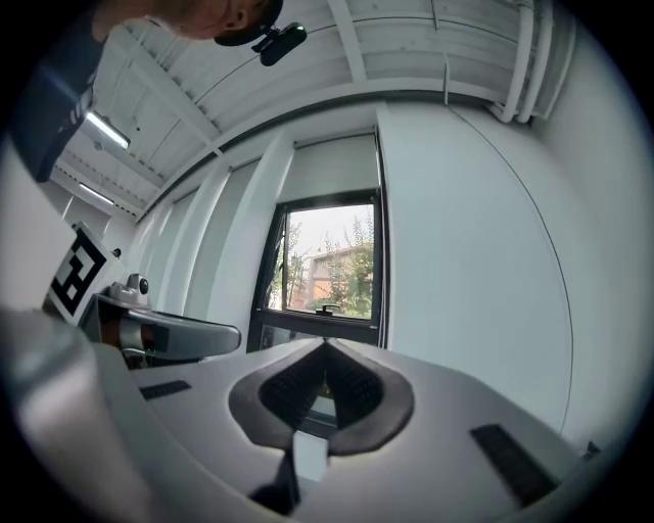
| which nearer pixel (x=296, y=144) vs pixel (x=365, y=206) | Pixel (x=365, y=206) |
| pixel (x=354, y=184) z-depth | 89.9 centimetres |
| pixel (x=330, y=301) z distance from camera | 98.4 centimetres |
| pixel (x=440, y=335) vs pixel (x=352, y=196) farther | Pixel (x=352, y=196) |
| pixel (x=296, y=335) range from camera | 99.0 centimetres |
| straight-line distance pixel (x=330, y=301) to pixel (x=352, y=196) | 69.0 centimetres |
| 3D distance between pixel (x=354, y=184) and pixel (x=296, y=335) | 106.7 centimetres |
